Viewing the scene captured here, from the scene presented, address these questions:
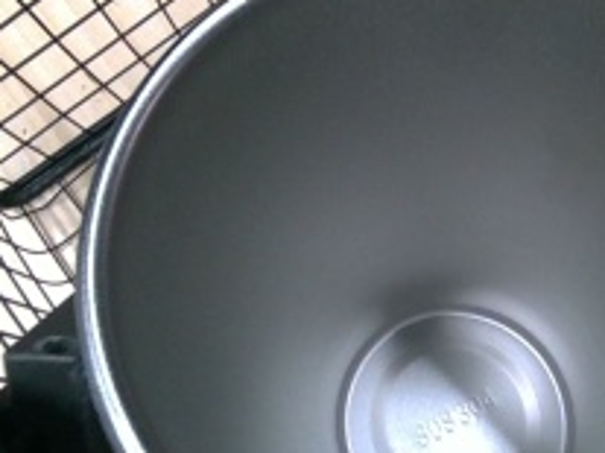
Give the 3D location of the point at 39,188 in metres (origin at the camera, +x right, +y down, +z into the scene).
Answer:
(-0.076, -0.012, 0.202)

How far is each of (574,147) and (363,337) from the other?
0.194ft

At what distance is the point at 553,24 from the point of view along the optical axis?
0.238 feet

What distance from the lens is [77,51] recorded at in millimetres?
219

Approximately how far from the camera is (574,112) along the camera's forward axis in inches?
3.12

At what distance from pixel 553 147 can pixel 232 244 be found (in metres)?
0.046

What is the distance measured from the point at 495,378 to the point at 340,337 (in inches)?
1.34

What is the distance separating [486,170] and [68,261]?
0.141 m

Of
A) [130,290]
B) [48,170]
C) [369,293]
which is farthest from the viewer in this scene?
[48,170]

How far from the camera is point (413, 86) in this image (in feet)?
0.280

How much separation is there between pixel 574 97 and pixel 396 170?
2.9 centimetres

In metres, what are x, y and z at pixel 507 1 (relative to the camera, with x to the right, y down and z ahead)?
(0.025, -0.027, 0.073)

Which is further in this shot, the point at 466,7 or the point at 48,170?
the point at 48,170

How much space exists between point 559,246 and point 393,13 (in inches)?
1.85

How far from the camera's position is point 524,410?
0.390 feet

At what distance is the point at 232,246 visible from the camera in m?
0.085

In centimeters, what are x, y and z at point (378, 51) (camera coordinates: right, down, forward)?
(1.0, -2.3, 8.1)

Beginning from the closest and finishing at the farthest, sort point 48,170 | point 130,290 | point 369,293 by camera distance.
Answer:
point 130,290, point 369,293, point 48,170

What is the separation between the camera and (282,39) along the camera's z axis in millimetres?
76

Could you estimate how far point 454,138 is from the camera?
9.1 centimetres

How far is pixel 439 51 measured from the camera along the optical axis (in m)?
0.081

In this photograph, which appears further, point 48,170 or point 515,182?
point 48,170

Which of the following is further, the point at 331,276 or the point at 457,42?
the point at 331,276
